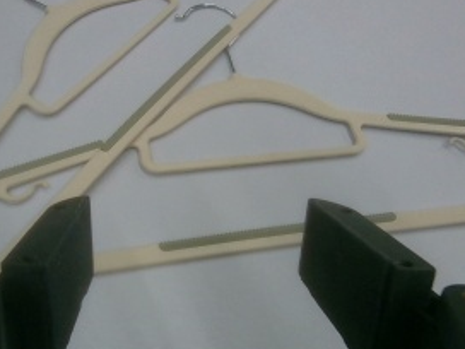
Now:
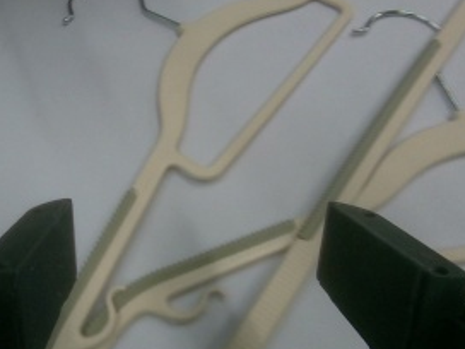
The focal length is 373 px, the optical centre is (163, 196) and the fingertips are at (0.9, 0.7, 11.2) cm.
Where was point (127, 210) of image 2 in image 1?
out of view
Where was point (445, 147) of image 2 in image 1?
[218, 96]
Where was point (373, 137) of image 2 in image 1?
[169, 88]
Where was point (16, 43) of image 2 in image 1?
out of view
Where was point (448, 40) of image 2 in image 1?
[239, 25]
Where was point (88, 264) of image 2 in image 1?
out of view
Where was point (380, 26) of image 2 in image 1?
[196, 14]
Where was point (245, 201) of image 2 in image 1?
[72, 128]
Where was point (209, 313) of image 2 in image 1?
[34, 198]
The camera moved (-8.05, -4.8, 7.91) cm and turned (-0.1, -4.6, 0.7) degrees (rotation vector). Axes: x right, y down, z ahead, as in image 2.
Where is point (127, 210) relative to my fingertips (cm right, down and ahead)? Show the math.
Same point in image 1: out of view, so can't triangulate
Estimated depth ≈ 17.4 cm
Right of the camera = (x - centre x) · depth / focal length = (127 - 163) · 17.4 / 373 = -1.7 cm
Down from the camera = (y - centre y) · depth / focal length = (210 - 196) · 17.4 / 373 = 0.7 cm
Offset = (right, down, depth) - fingertips = (-1.7, 0.7, 17.4) - (0.9, 0.7, 11.2) = (-2.6, 0.0, 6.2) cm
Between the fingers? no
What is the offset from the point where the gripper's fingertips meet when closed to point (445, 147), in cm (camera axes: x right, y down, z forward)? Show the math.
Same point in image 1: (218, 96)
Lens distortion: small
With the camera's turn undone = (218, 96) rotated by (0.1, 4.6, -0.7) degrees = (248, 93)
Disparity in x = 248 - 445 = -197 px
Pixels from centre = 248 - 163 = 85 px
Depth = (focal length · move right - pixels from centre · move ahead) / disparity = (373 · (-8.05) - 85 · 7.91) / (-197) = (-3002.65 - 672.35) / (-197) = -3675 / (-197) = 18.7 cm
Right of the camera = (x - centre x) · depth / focal length = (445 - 163) · 18.7 / 373 = 14.1 cm
Down from the camera = (y - centre y) · depth / focal length = (147 - 196) · 18.7 / 373 = -2.5 cm
Offset = (right, down, depth) - fingertips = (14.1, -2.5, 18.7) - (0.9, 0.7, 11.2) = (13.2, -3.2, 7.5) cm
Between the fingers? no
